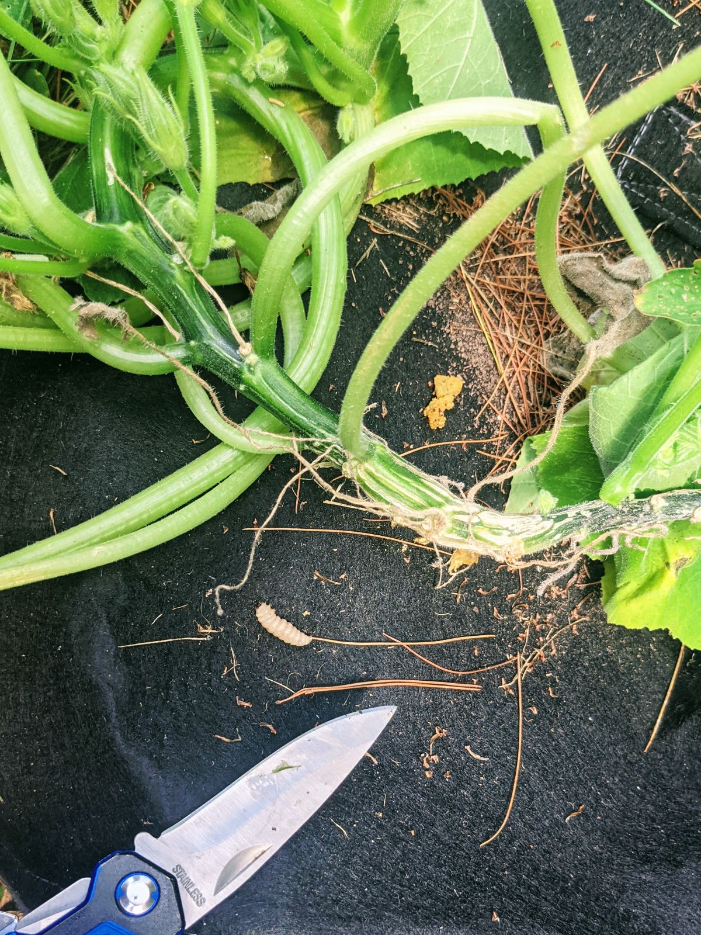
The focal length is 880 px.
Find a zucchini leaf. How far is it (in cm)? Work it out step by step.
Position in the image: (427, 149)
Edges: (375, 62), (450, 183)
Apparent span = sqrt((450 - 375)^2 + (183 - 62)^2) = 142 px
Physical span: about 4.8 cm
Depth = focal length * physical span / apparent span = 880 * 4.8 / 142 = 29.7 cm
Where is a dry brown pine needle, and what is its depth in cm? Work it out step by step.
Position in the image: (381, 685)
Edges: (277, 701), (481, 686)
Apparent span = sqrt((481 - 277)^2 + (701 - 686)^2) = 205 px
Physical span: about 7.5 cm
Depth = focal length * physical span / apparent span = 880 * 7.5 / 205 = 32.2 cm
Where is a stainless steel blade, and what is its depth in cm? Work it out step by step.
Position in the image: (259, 811)
Edges: (177, 879), (392, 707)
Apparent span = sqrt((392 - 177)^2 + (879 - 707)^2) = 275 px
Physical span: about 9.4 cm
Depth = focal length * physical span / apparent span = 880 * 9.4 / 275 = 30.1 cm
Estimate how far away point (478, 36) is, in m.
0.277
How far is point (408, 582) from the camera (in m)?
0.326
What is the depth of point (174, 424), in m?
0.316
